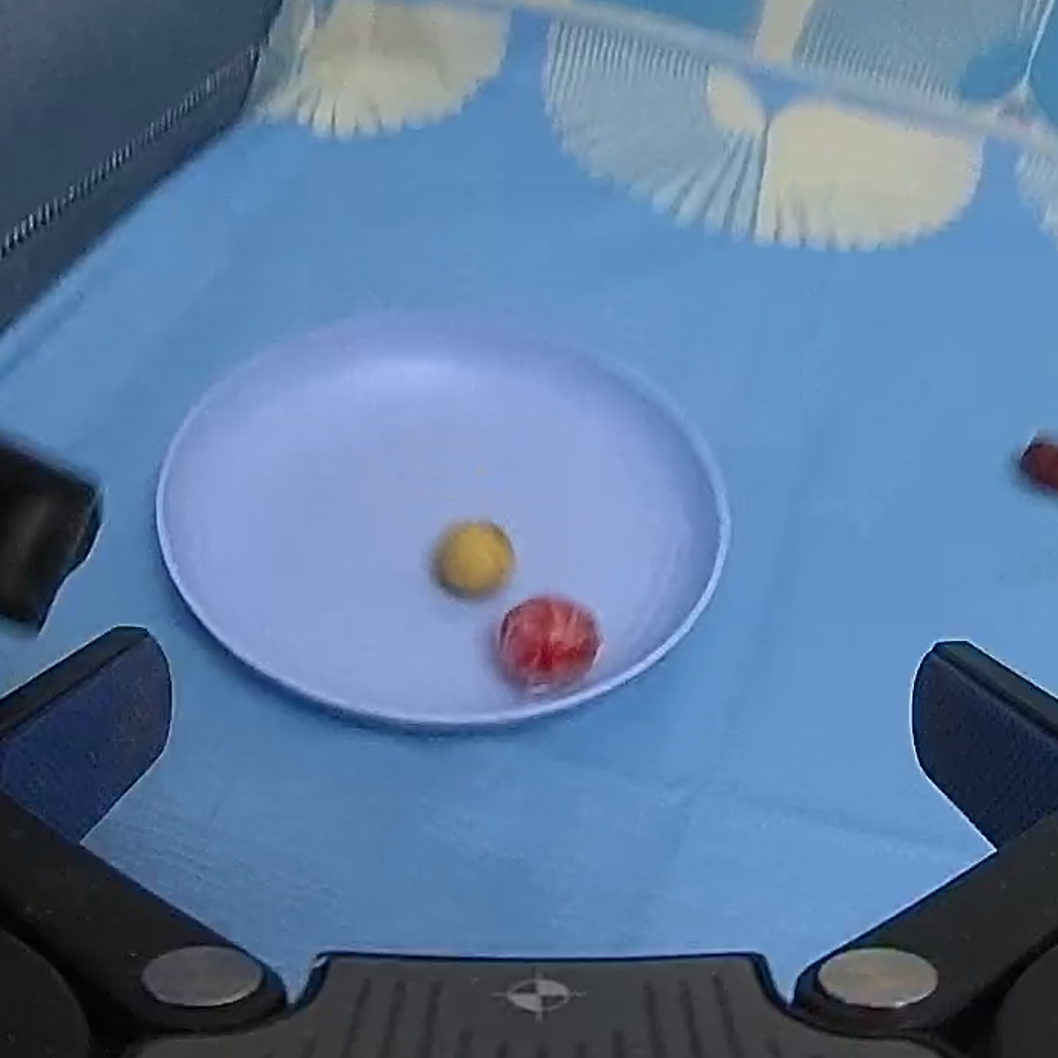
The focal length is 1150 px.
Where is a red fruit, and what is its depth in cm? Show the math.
Position in the image: (548, 637)
Endpoints: (497, 642), (600, 642)
Size in pixels = 600 - 497 = 103 px
Actual size: about 3.2 cm
Depth = focal length * actual size / size in pixels = 1150 * 3.2 / 103 = 35.7 cm
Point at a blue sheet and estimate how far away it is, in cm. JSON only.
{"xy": [744, 796], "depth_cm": 33.5}
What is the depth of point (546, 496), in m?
0.427
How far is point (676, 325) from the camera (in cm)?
52.9
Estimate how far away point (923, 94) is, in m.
0.671
